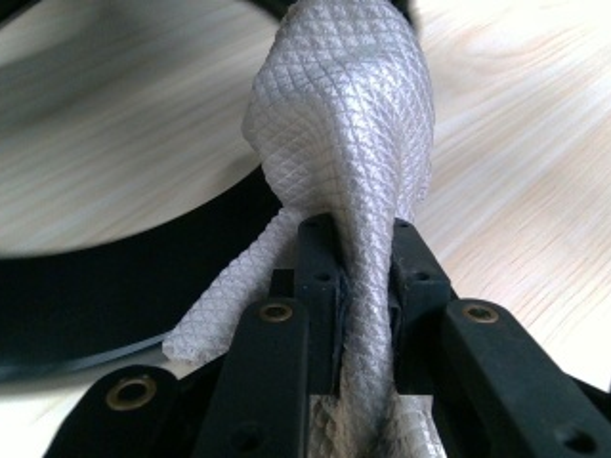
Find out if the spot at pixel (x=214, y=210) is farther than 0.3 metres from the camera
No.

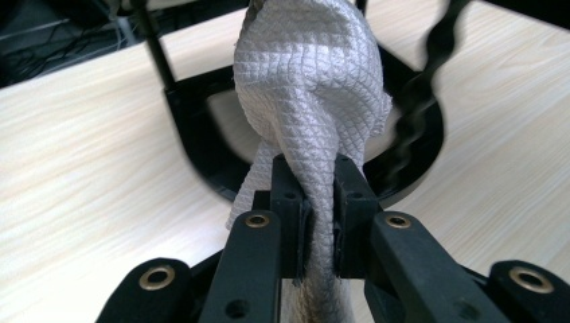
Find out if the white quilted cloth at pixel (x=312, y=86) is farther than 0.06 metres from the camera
Yes.

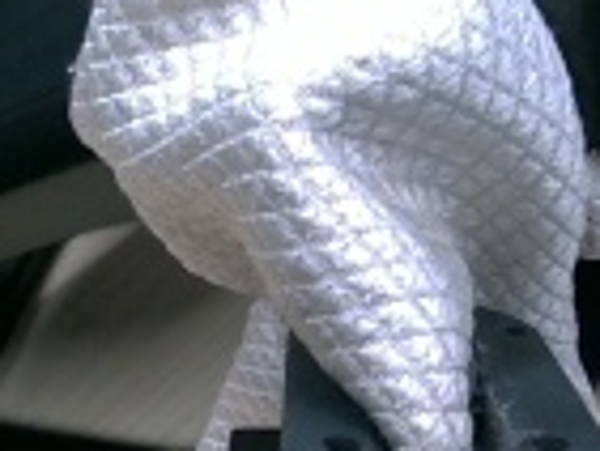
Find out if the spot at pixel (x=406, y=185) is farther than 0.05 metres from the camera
Yes.

